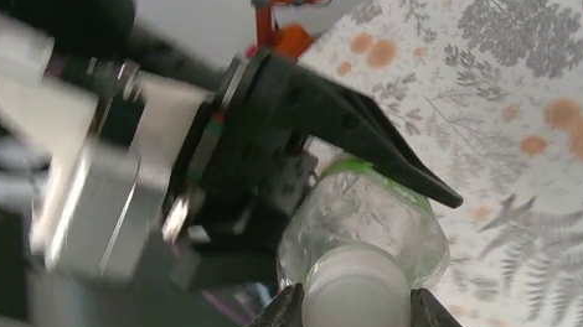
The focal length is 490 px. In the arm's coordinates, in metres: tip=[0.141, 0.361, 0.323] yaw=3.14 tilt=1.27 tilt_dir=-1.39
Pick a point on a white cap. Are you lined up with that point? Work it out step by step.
White cap: pixel (356, 302)
Spot straight below the gripper: (357, 296)
Gap right in the image ≈ 0.005 m
Gap up in the image ≈ -0.004 m
Image right, in the arm's axes = (cos(yaw), sin(yaw)) = (cos(3.14), sin(3.14)) = (-1.000, 0.002)
Image up, in the arm's axes = (-sin(yaw), cos(yaw)) = (-0.002, -1.000)
Move = gap right × image right + gap up × image up = 0.005 × (-1.000, 0.002) + (-0.004) × (-0.002, -1.000) = (-0.005, 0.004) m
Target = tip + move = (0.141, 0.361) + (-0.005, 0.004) = (0.136, 0.365) m
Length of the move = √((-0.005)² + 0.004²) = 0.006 m
Lined up (within 0.02 m)? 0.006 < 0.02, so yes
